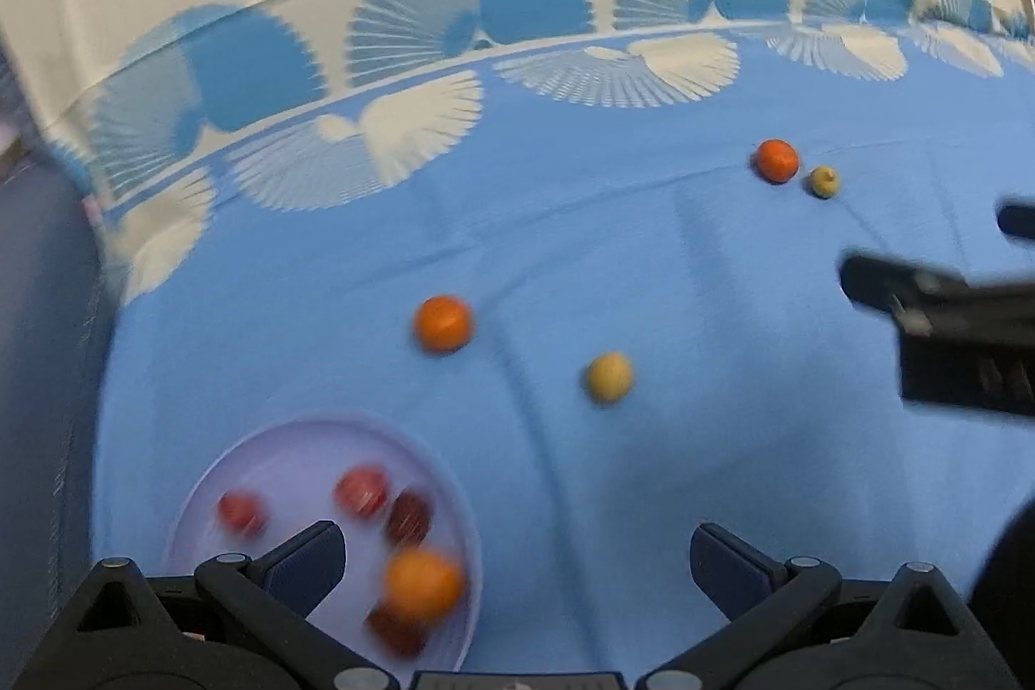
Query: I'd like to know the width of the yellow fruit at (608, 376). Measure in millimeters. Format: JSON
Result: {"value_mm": 31}
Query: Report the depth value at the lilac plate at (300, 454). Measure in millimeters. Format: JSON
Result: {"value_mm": 304}
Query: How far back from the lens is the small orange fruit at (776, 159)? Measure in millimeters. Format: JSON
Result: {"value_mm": 365}
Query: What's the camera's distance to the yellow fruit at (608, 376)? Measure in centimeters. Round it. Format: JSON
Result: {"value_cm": 30}
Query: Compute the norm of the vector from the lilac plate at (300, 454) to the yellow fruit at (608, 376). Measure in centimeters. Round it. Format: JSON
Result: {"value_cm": 19}
